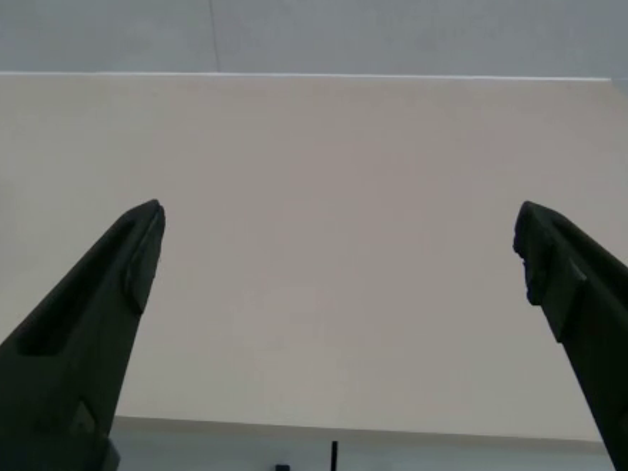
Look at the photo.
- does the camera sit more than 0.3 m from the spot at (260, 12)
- Yes.
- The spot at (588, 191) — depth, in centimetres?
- 49.3 cm.
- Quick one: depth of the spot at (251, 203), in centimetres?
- 47.5 cm.
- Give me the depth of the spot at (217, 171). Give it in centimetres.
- 51.4 cm.
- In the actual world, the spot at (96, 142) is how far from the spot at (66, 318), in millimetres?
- 548 mm.
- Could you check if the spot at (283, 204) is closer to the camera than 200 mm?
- No.
